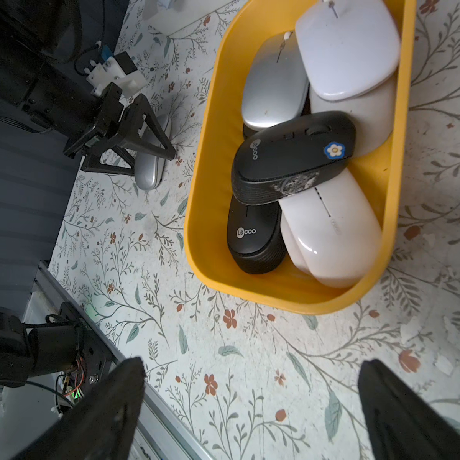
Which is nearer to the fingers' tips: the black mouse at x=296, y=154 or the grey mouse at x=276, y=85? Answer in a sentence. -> The black mouse is the nearer one.
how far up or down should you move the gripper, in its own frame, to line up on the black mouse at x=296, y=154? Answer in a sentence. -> It's 2.0 inches up in the gripper's frame.
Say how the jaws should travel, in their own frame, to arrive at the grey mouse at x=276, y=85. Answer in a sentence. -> Move the gripper 0.7 inches right, 3.5 inches up and 7.1 inches forward.
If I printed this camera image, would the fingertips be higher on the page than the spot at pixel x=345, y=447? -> Yes.
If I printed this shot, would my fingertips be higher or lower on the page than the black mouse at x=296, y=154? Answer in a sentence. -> In the shot, the fingertips appear lower than the black mouse at x=296, y=154.
